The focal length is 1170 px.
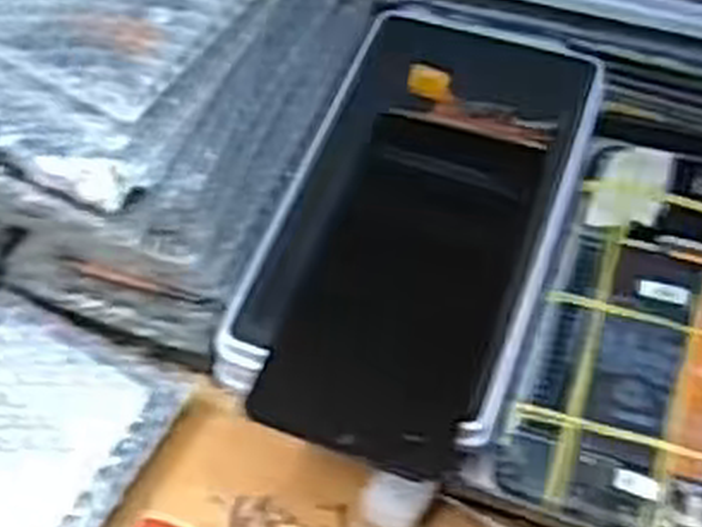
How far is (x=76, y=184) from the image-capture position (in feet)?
1.170

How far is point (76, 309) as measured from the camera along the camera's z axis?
460mm

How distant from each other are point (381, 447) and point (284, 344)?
0.156ft

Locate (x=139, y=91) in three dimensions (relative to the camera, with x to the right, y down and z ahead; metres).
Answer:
(-0.067, -0.054, 0.362)

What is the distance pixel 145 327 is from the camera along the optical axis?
467 millimetres

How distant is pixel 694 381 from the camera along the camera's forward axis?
410mm

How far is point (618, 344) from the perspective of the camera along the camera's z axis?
0.419 meters

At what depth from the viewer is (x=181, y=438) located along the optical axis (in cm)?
45.0

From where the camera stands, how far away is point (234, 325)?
0.415 m

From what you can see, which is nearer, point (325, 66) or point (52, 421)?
point (52, 421)

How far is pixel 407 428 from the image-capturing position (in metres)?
0.392

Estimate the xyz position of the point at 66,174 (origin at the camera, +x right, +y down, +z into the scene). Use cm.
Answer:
(-8.9, -2.8, 35.7)

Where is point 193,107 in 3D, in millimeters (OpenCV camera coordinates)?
(-52, -51, 378)

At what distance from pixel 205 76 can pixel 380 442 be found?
5.21 inches

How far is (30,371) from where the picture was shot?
1.421 ft

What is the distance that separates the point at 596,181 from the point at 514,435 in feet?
0.370

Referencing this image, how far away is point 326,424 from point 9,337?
13.5 cm

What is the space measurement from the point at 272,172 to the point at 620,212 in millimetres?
132

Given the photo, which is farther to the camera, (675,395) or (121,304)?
(121,304)

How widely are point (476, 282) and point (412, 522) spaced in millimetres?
86
